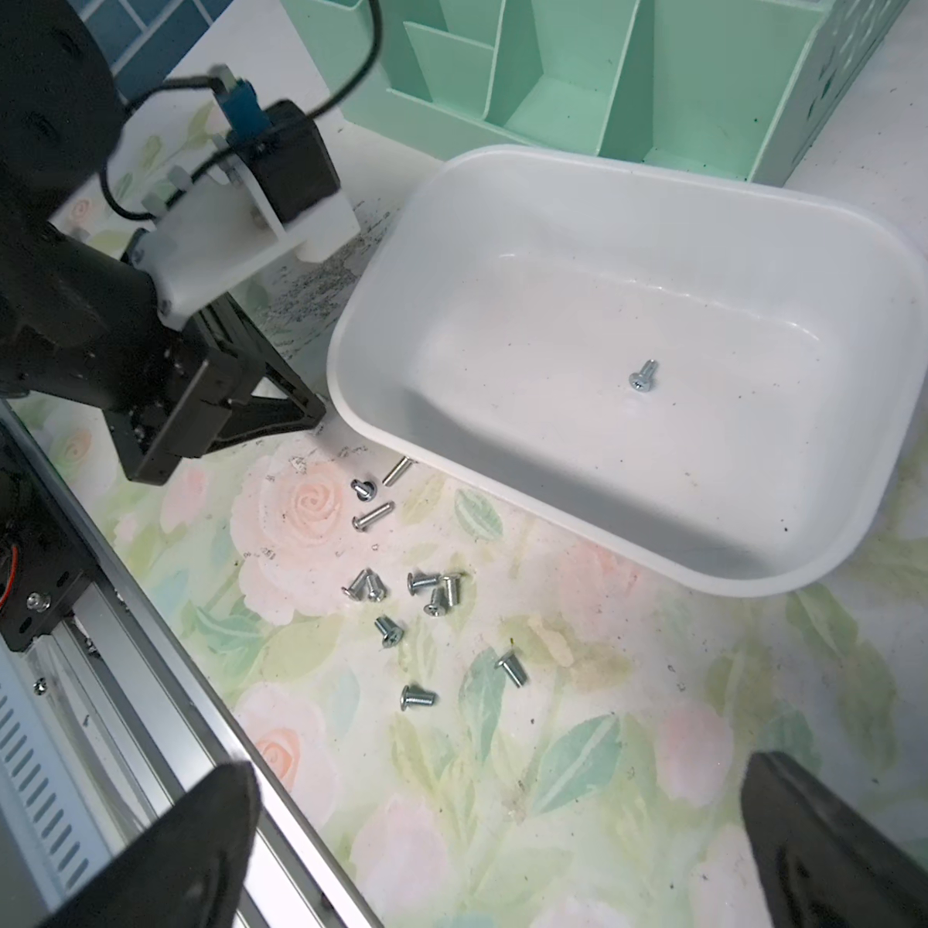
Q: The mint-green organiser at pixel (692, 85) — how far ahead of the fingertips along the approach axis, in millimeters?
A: 276 mm
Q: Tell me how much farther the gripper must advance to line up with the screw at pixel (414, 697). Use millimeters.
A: 128 mm
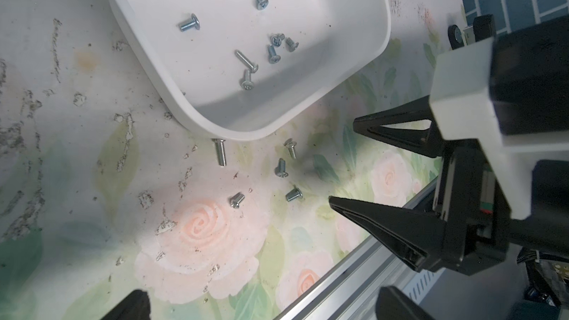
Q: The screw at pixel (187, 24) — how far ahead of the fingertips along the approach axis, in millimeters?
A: 160 mm
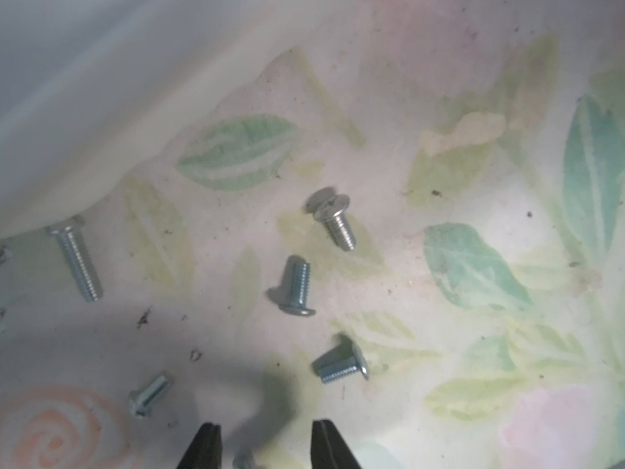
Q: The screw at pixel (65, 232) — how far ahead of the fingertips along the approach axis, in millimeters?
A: 20 mm
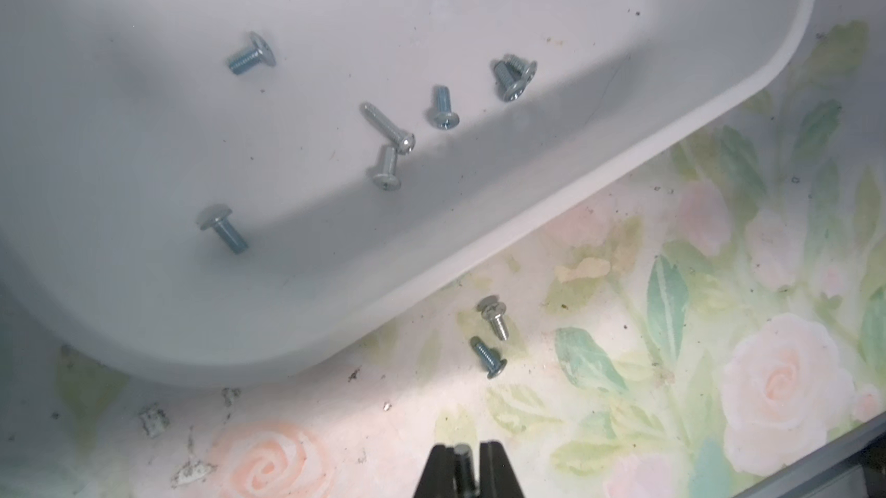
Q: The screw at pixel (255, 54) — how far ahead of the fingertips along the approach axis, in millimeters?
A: 90 mm
